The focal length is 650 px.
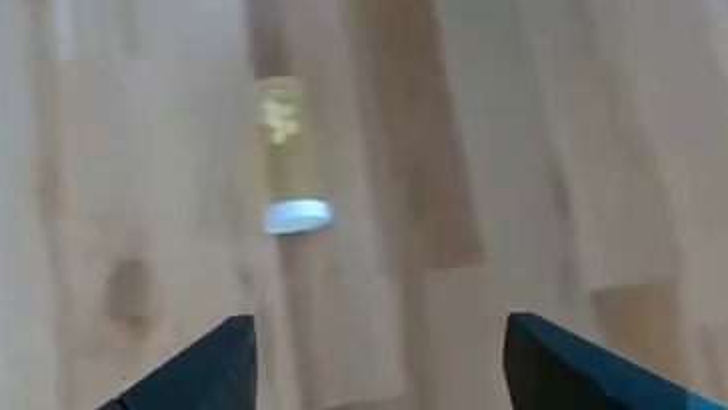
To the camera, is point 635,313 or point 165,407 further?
point 635,313

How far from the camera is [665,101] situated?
31.1cm

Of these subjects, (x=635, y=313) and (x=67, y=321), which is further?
(x=635, y=313)

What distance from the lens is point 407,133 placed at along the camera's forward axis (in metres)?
0.294

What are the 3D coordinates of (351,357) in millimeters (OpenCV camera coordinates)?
(-6, 64, 270)

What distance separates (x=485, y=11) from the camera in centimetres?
31.1

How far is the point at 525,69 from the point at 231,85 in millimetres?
136

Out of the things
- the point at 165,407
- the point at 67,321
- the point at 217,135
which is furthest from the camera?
the point at 217,135

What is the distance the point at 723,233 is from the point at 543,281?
0.287 feet

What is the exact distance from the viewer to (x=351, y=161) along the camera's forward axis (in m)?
0.289

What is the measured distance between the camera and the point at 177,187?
0.278 meters

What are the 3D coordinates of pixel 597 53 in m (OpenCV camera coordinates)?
(0.109, -0.071, 0.312)

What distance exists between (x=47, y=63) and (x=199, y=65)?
68 millimetres

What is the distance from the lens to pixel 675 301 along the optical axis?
29.0 cm

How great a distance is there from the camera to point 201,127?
0.936 ft

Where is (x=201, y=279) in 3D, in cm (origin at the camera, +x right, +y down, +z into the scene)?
(-6.9, 3.1, 27.1)

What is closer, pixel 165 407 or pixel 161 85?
pixel 165 407

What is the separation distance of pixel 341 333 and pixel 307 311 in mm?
17

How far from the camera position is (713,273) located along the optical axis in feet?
0.968

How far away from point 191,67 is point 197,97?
15 millimetres

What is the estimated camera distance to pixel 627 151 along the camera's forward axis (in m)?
0.303

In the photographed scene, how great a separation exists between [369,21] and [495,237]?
0.115 m

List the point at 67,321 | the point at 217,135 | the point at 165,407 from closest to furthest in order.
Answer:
1. the point at 165,407
2. the point at 67,321
3. the point at 217,135
